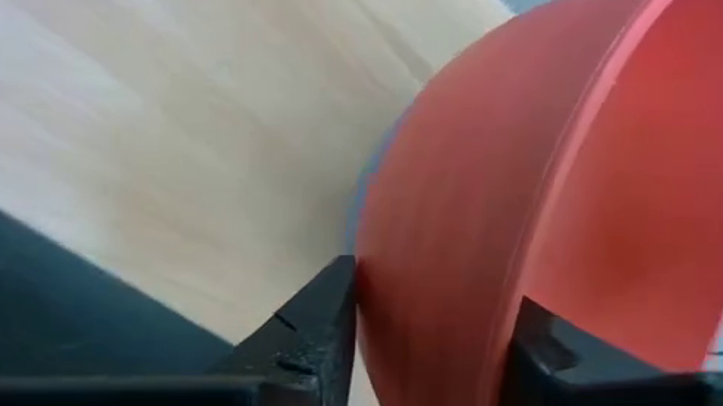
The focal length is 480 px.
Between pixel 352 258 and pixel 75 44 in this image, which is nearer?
pixel 352 258

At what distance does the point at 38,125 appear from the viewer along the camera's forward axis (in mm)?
171

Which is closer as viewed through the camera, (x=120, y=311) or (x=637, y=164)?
(x=637, y=164)

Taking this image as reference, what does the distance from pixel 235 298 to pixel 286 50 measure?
4.15 inches

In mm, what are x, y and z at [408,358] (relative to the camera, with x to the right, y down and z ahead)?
(8, 28, 85)

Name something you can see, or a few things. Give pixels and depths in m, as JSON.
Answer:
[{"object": "red bowl", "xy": [587, 233], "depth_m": 0.174}]

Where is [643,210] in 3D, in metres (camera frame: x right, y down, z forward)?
(0.100, 0.003, 0.168)

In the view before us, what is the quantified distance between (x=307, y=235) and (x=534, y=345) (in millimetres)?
149

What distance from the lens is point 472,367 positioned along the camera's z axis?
72 mm

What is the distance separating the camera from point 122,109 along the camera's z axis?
7.07 inches

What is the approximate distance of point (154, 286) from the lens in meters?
0.189

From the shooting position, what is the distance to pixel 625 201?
6.67 inches

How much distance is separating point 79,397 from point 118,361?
33.3cm

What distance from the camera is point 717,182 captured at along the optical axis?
0.154m

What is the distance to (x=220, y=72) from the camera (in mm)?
191

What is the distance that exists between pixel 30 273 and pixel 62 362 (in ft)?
0.205

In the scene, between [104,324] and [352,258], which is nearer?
[352,258]

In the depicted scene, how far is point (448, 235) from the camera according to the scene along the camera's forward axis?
0.264 feet
